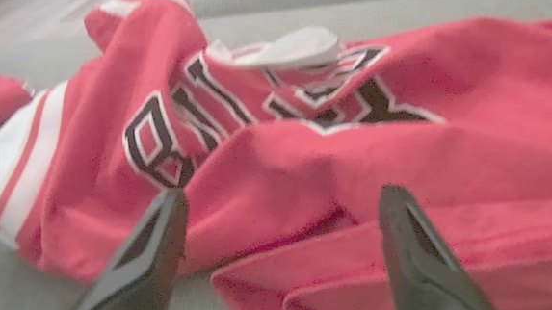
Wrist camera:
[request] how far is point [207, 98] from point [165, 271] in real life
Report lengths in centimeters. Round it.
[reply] ~13 cm.
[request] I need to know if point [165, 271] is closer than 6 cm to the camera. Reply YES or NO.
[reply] NO.
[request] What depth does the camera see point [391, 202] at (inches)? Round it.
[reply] ~4 in.
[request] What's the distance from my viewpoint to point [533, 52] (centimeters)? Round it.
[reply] ~23 cm.
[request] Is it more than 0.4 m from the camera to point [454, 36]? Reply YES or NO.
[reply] NO.
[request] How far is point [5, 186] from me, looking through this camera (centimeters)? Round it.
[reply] ~20 cm.
